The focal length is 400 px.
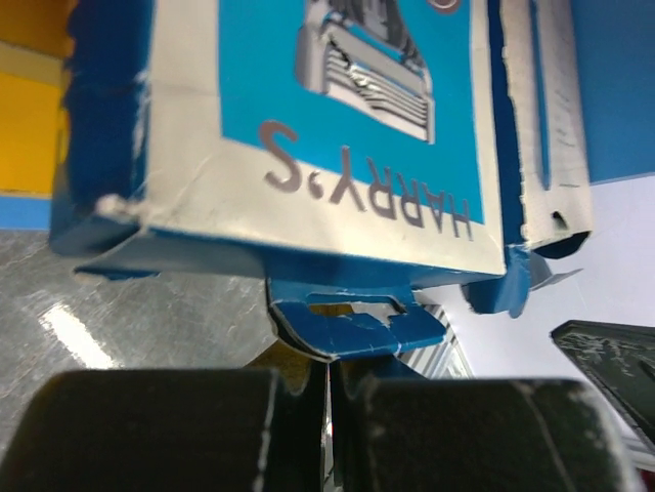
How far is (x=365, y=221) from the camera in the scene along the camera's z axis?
0.274 feet

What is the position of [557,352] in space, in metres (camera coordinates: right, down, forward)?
(0.354, 0.165, 0.629)

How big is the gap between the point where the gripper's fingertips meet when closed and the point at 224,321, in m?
0.278

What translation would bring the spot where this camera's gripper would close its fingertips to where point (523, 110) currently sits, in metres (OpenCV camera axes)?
(0.081, -0.076, 0.016)

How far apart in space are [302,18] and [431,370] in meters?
0.658

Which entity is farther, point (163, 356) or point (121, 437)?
point (163, 356)

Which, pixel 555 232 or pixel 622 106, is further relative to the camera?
pixel 622 106

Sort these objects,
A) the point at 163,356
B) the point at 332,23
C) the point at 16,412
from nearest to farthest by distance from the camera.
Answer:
the point at 332,23 → the point at 16,412 → the point at 163,356

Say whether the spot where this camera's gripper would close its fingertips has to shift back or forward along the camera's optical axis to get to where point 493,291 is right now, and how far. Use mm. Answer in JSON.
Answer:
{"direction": "forward", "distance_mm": 19}

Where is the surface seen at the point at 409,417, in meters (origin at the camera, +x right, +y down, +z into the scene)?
(0.006, 0.013, 0.032)

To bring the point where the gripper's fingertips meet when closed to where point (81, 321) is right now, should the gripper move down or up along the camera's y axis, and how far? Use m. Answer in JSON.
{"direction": "down", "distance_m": 0.039}

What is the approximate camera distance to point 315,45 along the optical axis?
80 millimetres

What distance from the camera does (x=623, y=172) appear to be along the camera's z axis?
0.750 ft

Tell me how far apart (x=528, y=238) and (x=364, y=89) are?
4.14 inches

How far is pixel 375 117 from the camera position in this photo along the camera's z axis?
0.090 m

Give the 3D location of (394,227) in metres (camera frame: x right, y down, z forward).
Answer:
(0.014, -0.005, 0.089)

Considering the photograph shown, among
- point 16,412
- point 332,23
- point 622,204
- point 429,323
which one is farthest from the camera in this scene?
point 622,204

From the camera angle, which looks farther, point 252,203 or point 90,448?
point 252,203

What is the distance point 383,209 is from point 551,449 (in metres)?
0.062

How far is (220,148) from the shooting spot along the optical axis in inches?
2.54

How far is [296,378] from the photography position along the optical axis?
0.070 metres

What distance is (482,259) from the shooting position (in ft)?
0.371

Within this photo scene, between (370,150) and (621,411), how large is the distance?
19.5 cm

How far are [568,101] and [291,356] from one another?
0.727 ft

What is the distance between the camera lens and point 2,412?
27.1 centimetres

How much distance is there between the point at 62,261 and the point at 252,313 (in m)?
0.180

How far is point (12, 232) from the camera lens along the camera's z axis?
28.3cm
